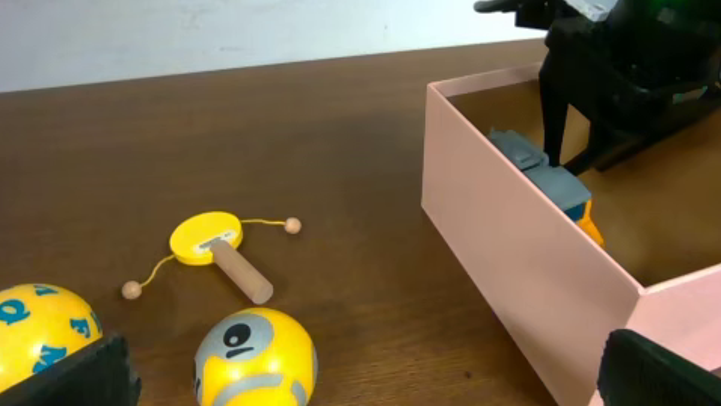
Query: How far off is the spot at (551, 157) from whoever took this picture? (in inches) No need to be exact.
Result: 12 inches
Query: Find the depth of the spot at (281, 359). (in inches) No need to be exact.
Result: 9 inches
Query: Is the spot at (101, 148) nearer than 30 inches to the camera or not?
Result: yes
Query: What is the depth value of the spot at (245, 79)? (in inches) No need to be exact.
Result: 22 inches
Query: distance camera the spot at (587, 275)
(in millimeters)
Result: 206 millimeters
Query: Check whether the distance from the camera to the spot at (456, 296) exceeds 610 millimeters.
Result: no
